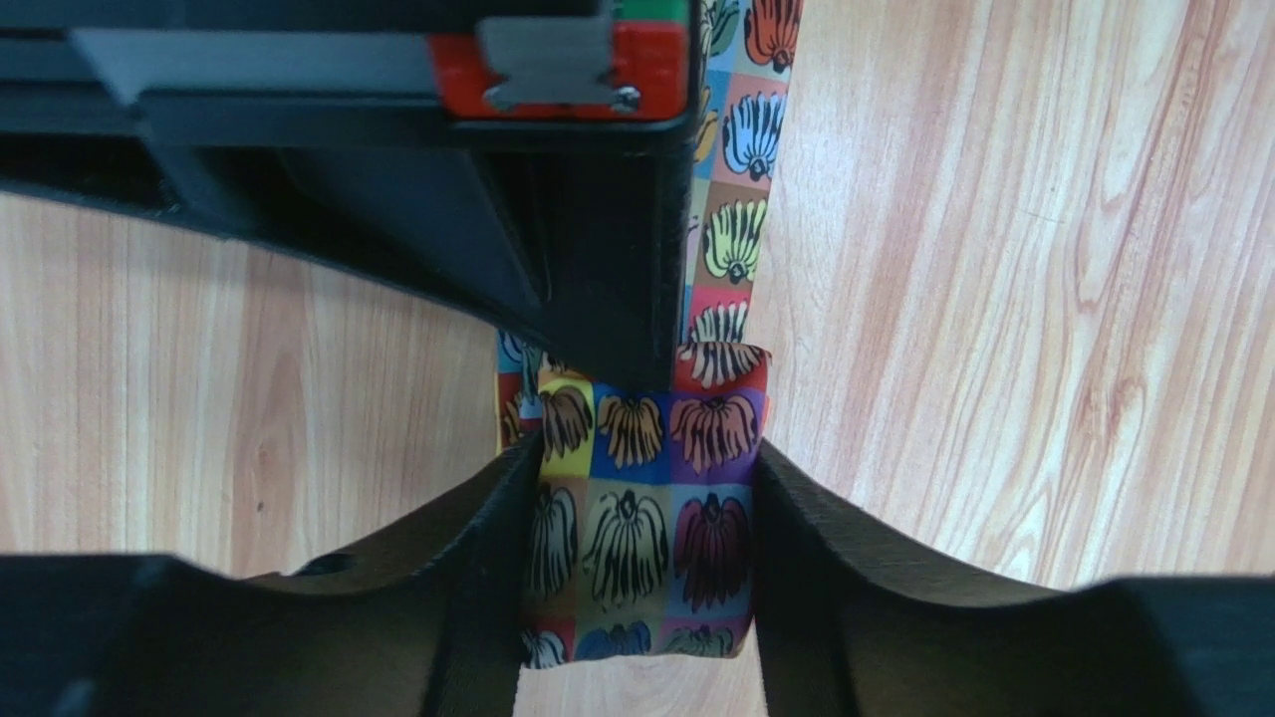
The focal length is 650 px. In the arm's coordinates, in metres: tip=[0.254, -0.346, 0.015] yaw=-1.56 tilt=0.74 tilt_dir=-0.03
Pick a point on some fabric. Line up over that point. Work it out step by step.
Fabric: pixel (639, 556)
Where the gripper would land: (643, 447)
Offset right in the image ≈ -0.001 m
Offset up in the image ≈ -0.011 m
Image right, in the arm's axes = (cos(yaw), sin(yaw)) = (cos(-1.56), sin(-1.56)) = (0.011, -1.000)
Image up, in the arm's axes = (-sin(yaw), cos(yaw)) = (1.000, 0.011)
Move = offset right × image right + offset up × image up = -0.001 × (0.011, -1.000) + (-0.011) × (1.000, 0.011) = (-0.011, 0.001) m
Target = tip + move = (0.254, -0.346) + (-0.011, 0.001) = (0.243, -0.345) m
Length of the move = √((-0.011)² + 0.001²) = 0.011 m
Lined up to begin with (within 0.02 m)? 0.011 < 0.02, so yes
